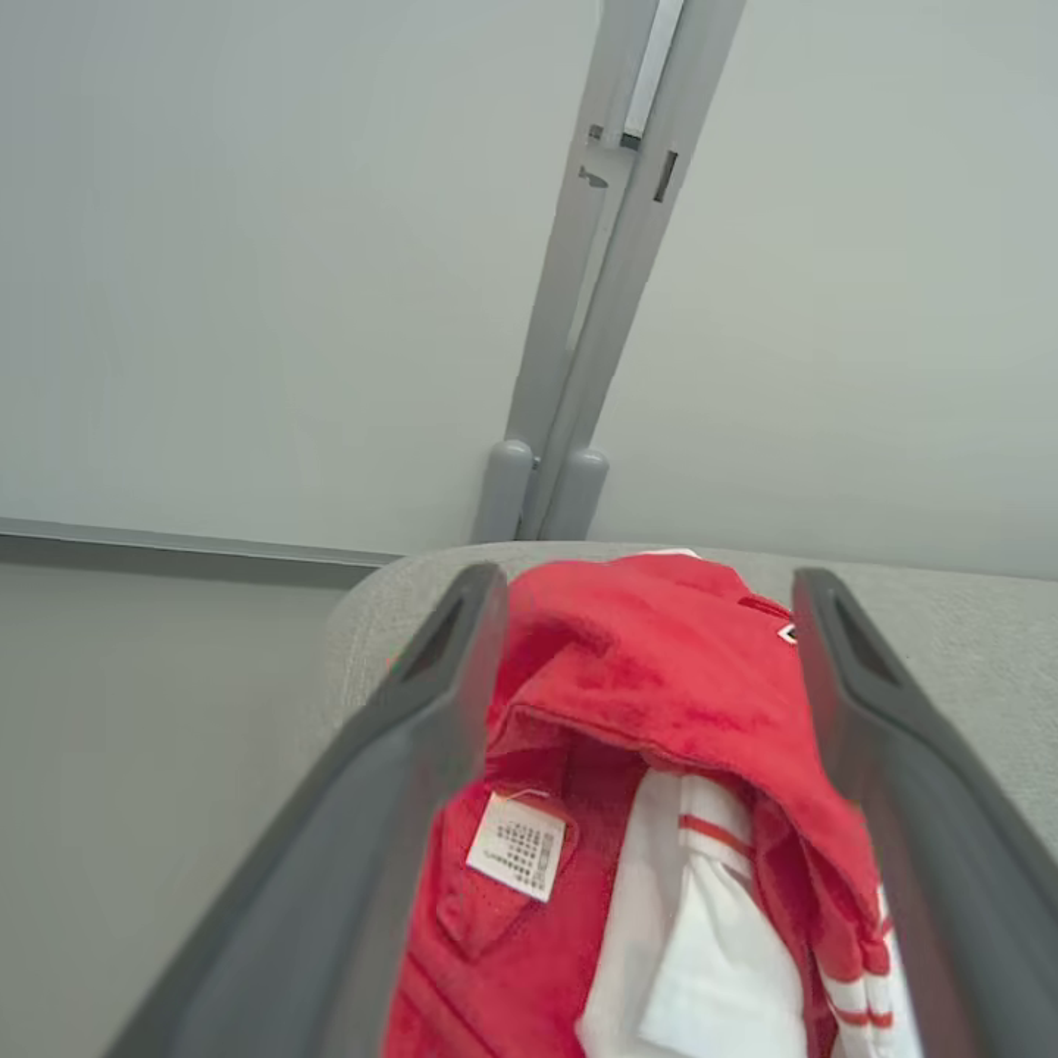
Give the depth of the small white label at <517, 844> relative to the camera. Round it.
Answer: 21 cm
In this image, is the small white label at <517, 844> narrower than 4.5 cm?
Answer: yes
